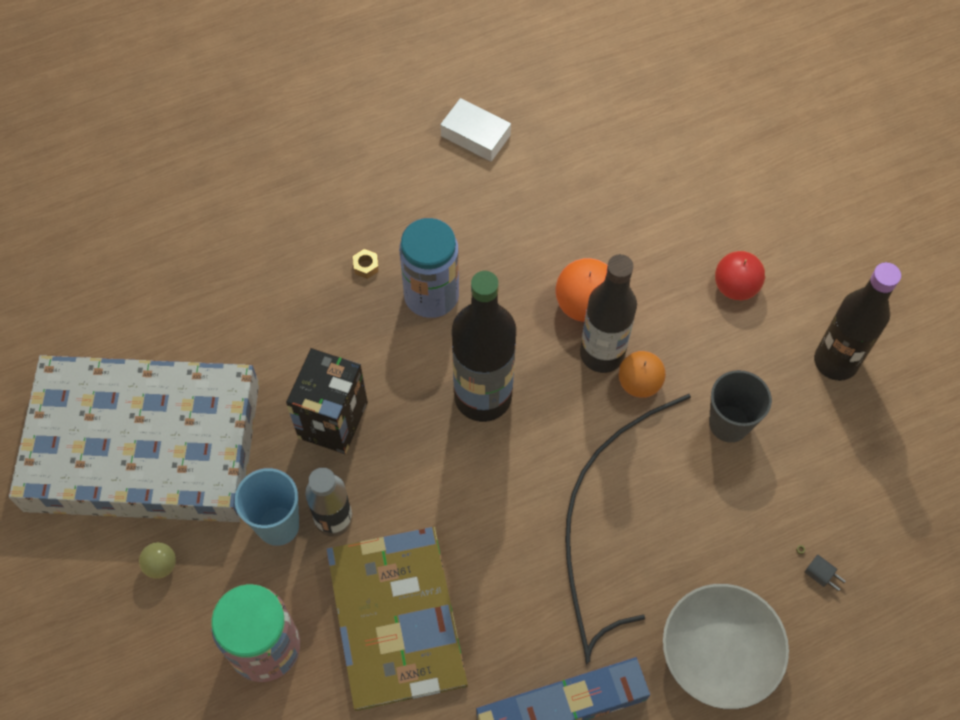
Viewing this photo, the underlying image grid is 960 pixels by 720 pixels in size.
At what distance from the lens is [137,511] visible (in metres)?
1.573

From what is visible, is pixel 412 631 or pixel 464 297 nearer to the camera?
pixel 412 631

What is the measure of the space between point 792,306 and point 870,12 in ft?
1.740

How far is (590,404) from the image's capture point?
1.663m

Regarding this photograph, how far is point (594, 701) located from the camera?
4.807ft

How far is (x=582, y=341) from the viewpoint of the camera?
65.21 inches

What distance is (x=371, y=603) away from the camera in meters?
1.533

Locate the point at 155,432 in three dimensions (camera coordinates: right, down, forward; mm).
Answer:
(-400, 89, 1583)

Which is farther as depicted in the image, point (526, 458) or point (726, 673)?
point (526, 458)

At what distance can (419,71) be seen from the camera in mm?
1892

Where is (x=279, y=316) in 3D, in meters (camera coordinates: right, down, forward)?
(-0.268, -0.058, 1.716)

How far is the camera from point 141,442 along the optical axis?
1.578m

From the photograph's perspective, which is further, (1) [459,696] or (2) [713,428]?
(2) [713,428]

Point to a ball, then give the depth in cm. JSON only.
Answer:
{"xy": [157, 560], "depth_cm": 152.9}

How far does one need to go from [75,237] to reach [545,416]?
69.3cm

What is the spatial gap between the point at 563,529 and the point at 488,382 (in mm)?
211

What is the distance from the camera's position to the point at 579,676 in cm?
147.7

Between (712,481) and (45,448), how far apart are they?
0.827m
